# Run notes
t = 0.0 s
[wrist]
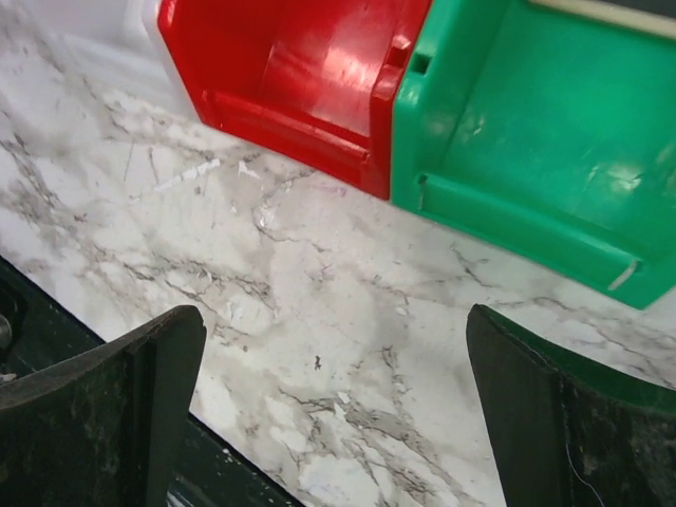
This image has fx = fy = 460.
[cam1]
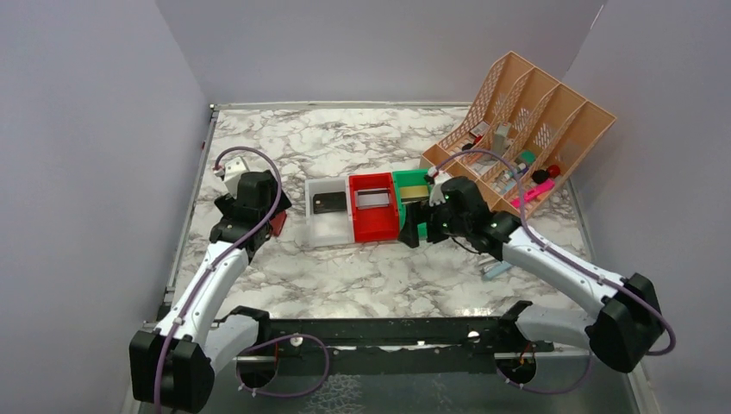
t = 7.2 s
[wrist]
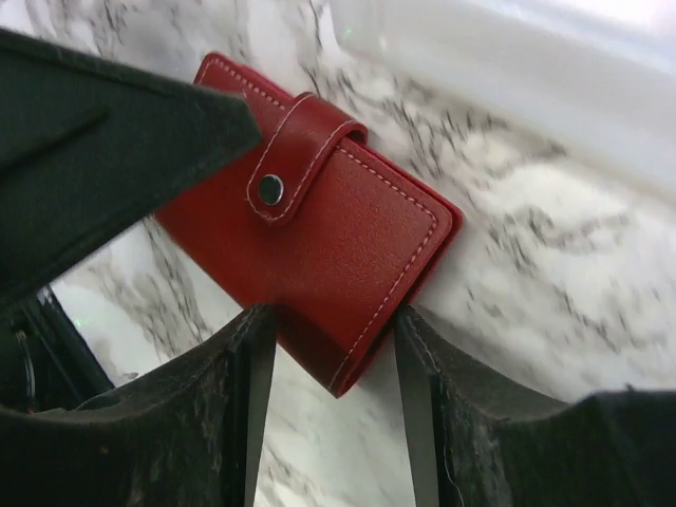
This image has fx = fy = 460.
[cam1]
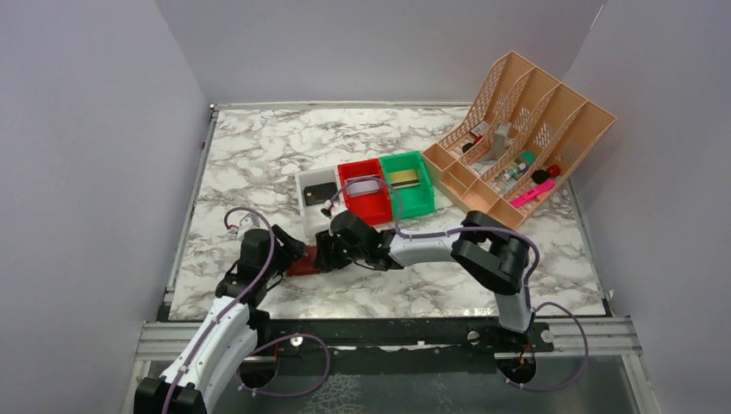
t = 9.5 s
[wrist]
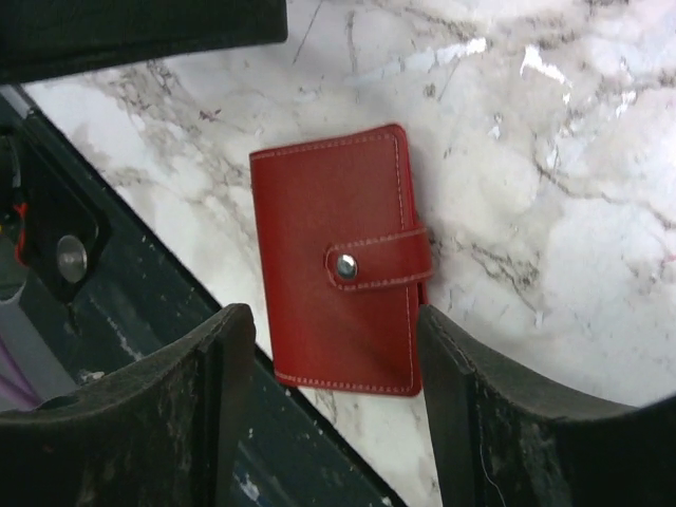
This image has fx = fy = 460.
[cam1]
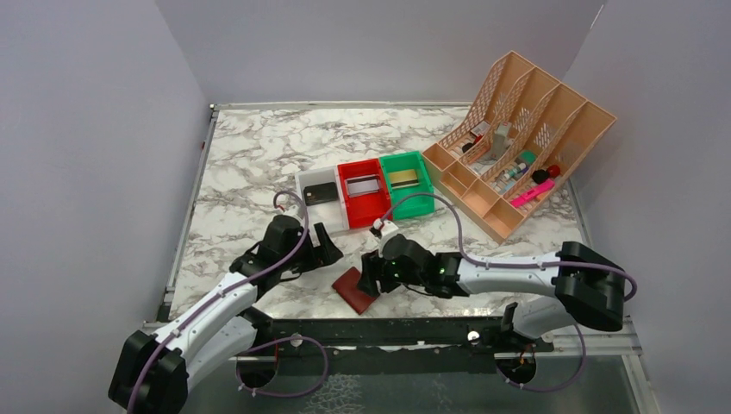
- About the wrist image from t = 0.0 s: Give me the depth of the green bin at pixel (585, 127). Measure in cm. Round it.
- roughly 21 cm
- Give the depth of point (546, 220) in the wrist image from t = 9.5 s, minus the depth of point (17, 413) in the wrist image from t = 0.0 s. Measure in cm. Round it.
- 10 cm
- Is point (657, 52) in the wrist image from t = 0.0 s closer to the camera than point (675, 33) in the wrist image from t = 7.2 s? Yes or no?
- no
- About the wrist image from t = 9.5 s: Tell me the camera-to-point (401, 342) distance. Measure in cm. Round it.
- roughly 18 cm
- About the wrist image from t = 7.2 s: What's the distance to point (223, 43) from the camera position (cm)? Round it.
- roughly 18 cm
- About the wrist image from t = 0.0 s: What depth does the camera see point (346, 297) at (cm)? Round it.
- roughly 27 cm
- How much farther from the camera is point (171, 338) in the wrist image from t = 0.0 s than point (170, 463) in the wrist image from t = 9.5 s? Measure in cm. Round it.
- 4 cm
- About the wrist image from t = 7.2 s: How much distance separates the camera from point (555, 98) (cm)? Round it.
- roughly 12 cm
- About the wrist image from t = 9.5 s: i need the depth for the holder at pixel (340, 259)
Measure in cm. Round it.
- roughly 18 cm
